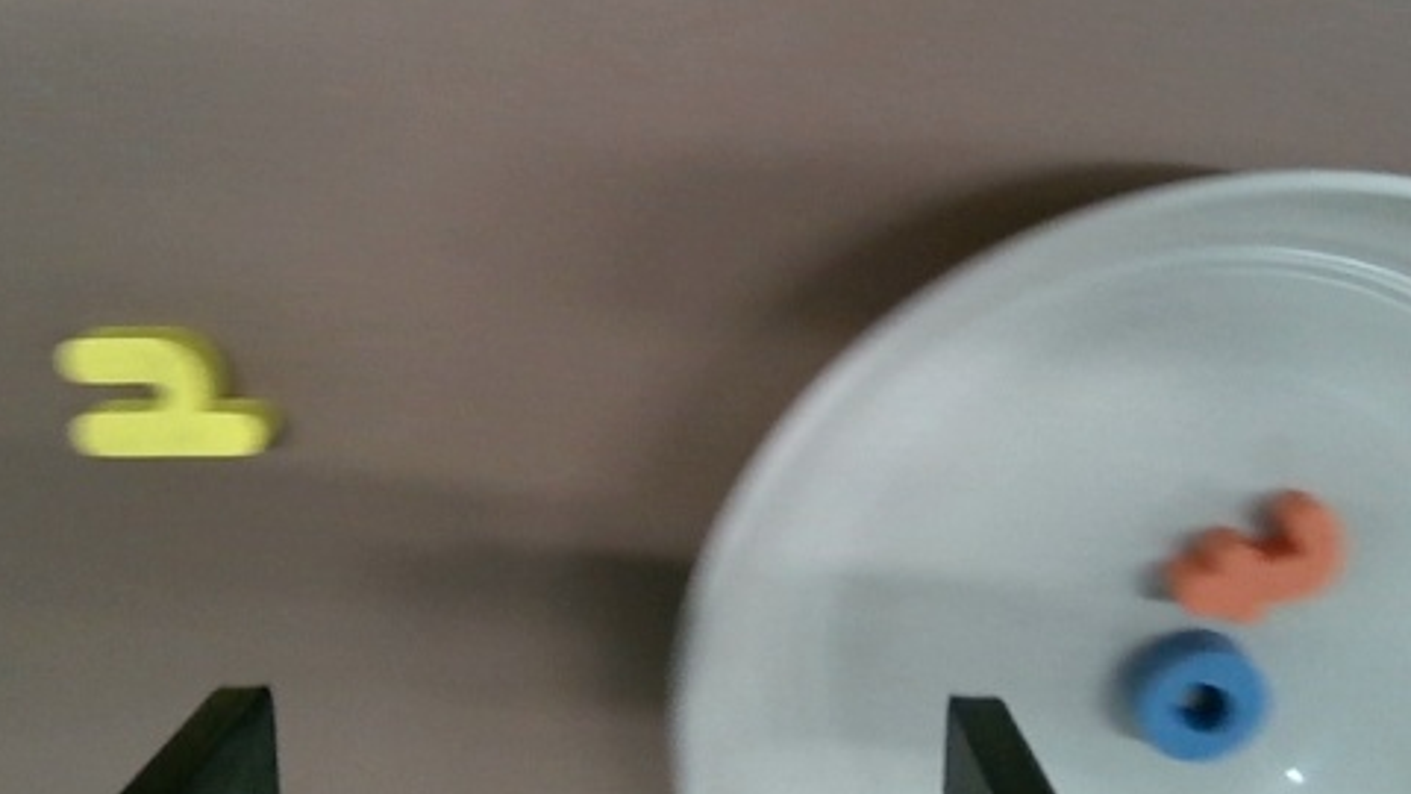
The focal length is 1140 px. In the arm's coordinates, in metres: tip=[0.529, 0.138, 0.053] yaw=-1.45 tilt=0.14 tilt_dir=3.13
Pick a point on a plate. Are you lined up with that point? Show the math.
Plate: pixel (1388, 345)
Spot straight below the gripper: (641, 540)
Error right in the picture ≈ 0.133 m
Error up in the picture ≈ 0.040 m
Picture right, in the arm's axes = (cos(yaw), sin(yaw)) = (cos(-1.45), sin(-1.45)) = (0.121, -0.993)
Picture up, in the arm's axes = (-sin(yaw), cos(yaw)) = (0.993, 0.121)
Move = error right × picture right + error up × picture up = 0.133 × (0.121, -0.993) + 0.040 × (0.993, 0.121) = (0.056, -0.127) m
Goal = tip + move = (0.529, 0.138) + (0.056, -0.127) = (0.585, 0.011) m
Distance to move = √(0.056² + (-0.127)²) = 0.139 m
Lined up (within 0.02 m)? 0.139 ≥ 0.02, so no
